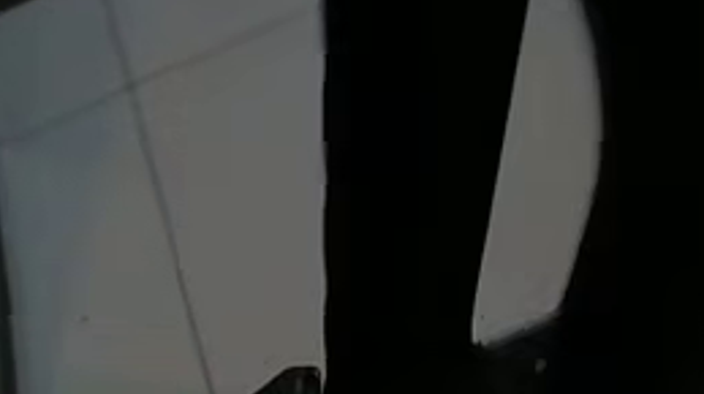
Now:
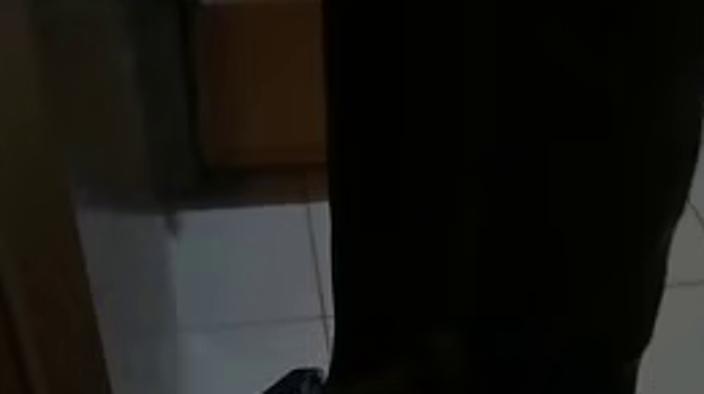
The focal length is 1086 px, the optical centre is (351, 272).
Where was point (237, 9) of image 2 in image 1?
out of view
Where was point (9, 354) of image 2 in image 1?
out of view
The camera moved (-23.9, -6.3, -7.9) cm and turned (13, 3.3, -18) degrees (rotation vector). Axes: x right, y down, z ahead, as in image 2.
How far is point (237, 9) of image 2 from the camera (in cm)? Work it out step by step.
Same point in image 1: out of view, so can't triangulate
Estimated depth ≈ 128.7 cm
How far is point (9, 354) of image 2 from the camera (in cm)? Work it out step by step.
Same point in image 1: out of view, so can't triangulate
Estimated depth ≈ 68.3 cm
